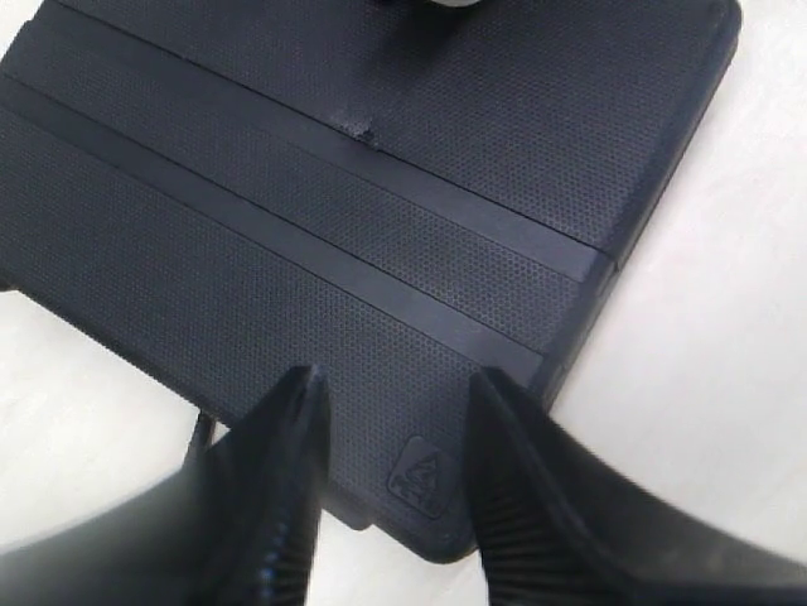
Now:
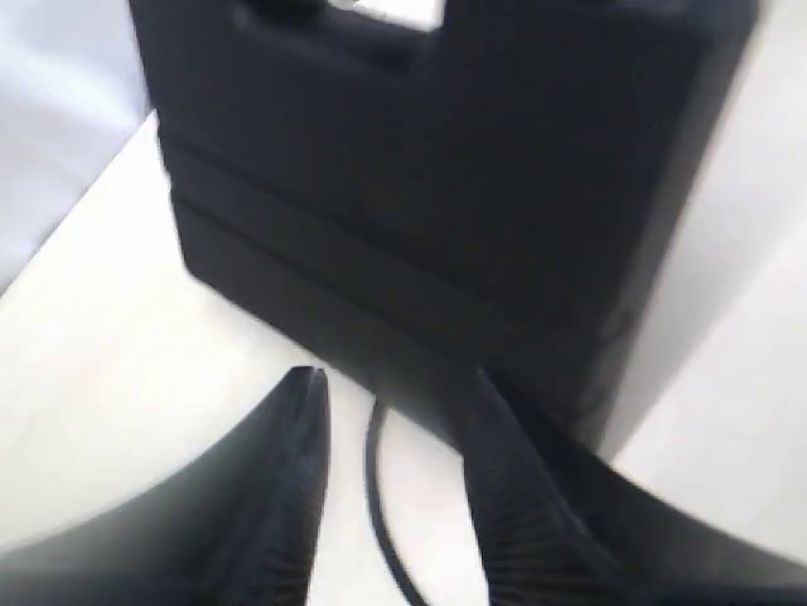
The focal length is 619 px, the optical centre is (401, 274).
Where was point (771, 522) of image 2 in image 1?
[788, 496]
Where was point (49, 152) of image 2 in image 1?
out of view
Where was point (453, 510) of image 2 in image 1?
hidden
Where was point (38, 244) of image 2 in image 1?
out of view
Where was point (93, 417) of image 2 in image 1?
out of view
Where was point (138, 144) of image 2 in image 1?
out of view
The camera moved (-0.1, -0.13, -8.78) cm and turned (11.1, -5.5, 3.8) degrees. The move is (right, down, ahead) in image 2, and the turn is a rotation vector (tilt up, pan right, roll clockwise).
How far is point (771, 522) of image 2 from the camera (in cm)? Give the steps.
Same point in image 1: (788, 496)
Lens distortion: small
Without the rotation = (788, 496) rotated by (-11.1, 5.5, -3.8) degrees = (941, 633)
Disparity in x = 941 - 771 = 170 px
Pixels from centre = 941 - 401 = 540 px
Depth = (focal length * move right - pixels from centre * move ahead) / disparity = (619 * (-0.1) - 540 * (-8.78)) / 170 = (-61.9 - (-4741.2)) / 170 = 4679.3 / 170 = 27.5 cm
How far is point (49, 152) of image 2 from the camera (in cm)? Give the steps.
Same point in image 1: out of view, so can't triangulate
Estimated depth ≈ 48.8 cm
